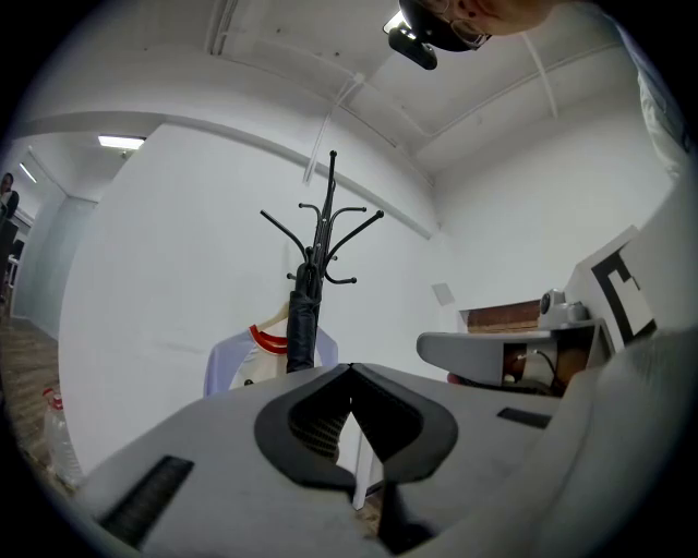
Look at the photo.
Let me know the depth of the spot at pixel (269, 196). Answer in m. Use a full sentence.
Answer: The depth of the spot at pixel (269, 196) is 0.774 meters.
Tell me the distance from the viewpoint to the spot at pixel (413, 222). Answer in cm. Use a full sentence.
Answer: The distance between the lens and the spot at pixel (413, 222) is 141.1 centimeters.
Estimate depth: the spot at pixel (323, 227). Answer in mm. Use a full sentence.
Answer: Relative to the camera, the spot at pixel (323, 227) sits at a depth of 508 millimeters.
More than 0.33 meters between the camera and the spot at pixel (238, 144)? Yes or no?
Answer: Yes.
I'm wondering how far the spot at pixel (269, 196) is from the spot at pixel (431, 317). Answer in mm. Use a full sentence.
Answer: The estimated distance from the spot at pixel (269, 196) to the spot at pixel (431, 317) is 1454 millimeters.
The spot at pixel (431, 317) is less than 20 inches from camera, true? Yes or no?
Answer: No.
